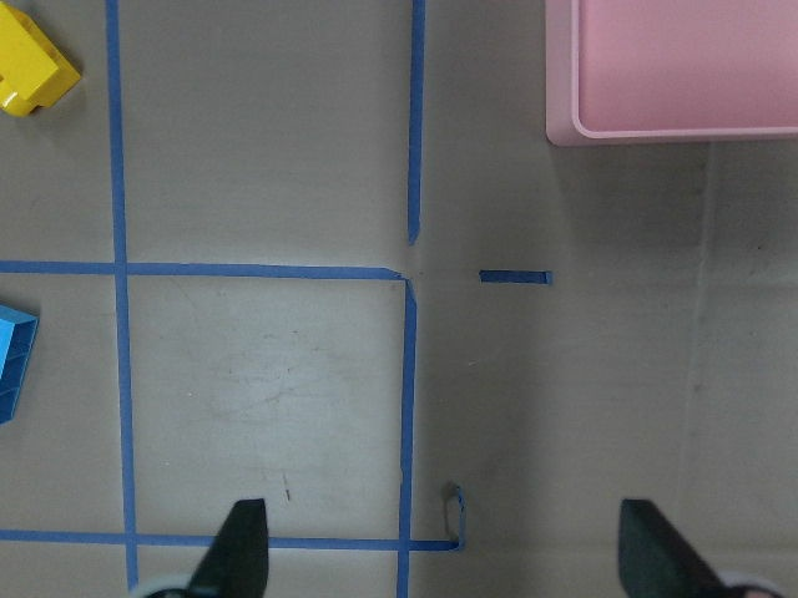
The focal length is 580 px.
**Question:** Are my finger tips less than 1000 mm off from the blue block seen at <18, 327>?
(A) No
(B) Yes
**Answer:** B

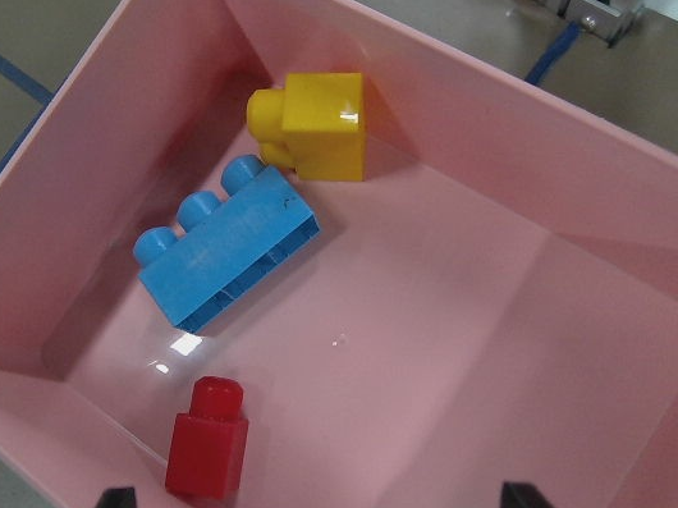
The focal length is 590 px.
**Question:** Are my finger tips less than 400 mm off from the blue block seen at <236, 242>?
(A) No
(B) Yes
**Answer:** B

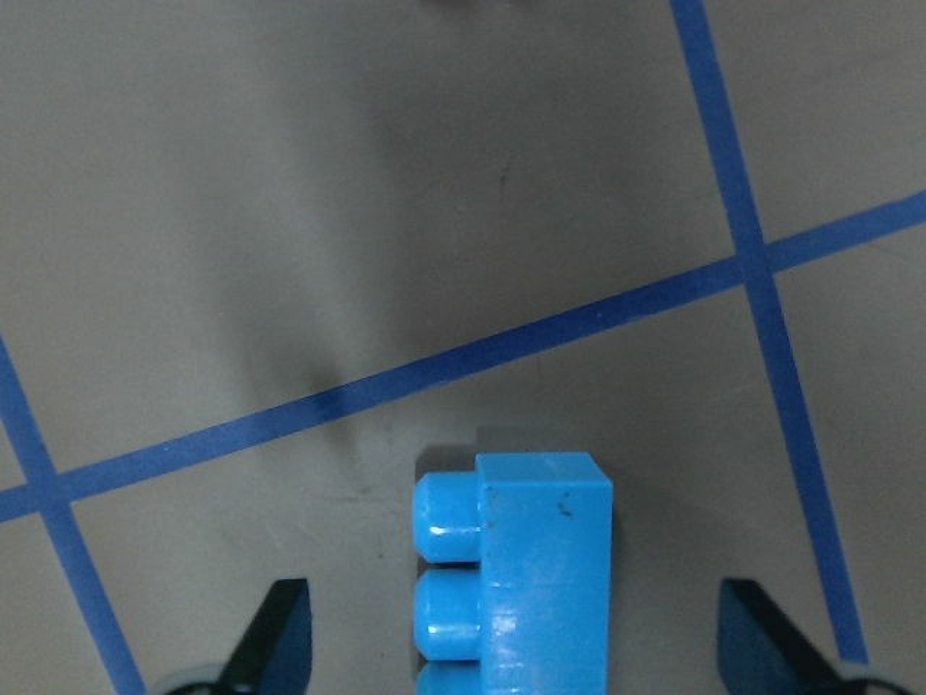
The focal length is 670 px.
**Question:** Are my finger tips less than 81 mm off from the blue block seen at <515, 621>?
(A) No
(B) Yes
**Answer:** B

